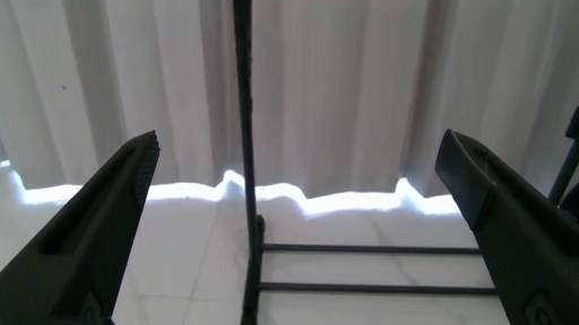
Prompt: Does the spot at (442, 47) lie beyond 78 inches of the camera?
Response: no

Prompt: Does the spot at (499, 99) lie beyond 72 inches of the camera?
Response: no

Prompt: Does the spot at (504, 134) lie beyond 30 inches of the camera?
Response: yes

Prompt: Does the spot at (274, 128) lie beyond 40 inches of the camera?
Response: yes

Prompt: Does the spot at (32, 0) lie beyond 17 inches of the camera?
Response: yes

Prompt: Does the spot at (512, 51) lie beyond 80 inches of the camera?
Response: no

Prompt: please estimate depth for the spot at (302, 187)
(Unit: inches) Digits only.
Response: 50.6

